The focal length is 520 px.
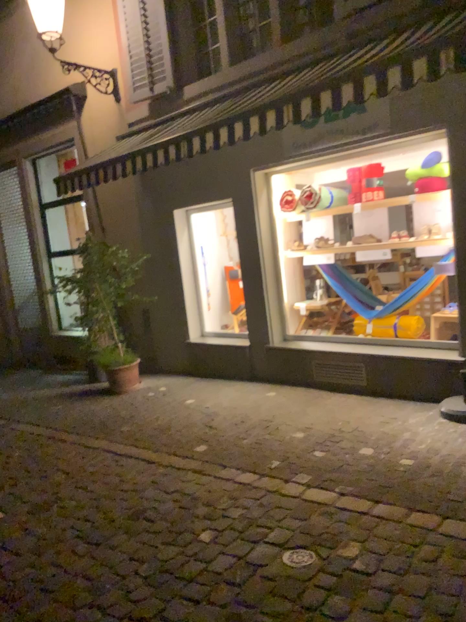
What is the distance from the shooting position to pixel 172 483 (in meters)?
3.76

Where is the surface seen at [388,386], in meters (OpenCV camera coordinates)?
(1.49, 0.78, 4.97)

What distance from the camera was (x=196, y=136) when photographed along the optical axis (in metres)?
4.60

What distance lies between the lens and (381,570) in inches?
98.5

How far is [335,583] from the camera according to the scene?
2.46 metres

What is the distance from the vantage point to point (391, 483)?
3.31 metres

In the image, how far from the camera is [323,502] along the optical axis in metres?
3.20

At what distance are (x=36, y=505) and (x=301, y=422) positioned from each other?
2.21 metres

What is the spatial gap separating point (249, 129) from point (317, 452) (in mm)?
2573

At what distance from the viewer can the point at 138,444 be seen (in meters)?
4.65

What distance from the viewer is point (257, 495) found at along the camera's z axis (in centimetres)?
341

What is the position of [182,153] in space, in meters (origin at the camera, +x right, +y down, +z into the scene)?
(-0.46, -1.39, 4.80)

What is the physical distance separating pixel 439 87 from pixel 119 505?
4.05 m

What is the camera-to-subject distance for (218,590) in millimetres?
2496

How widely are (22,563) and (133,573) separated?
717mm

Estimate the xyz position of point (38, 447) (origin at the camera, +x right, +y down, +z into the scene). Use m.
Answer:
(-1.83, 1.35, 4.94)

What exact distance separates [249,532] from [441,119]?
356cm
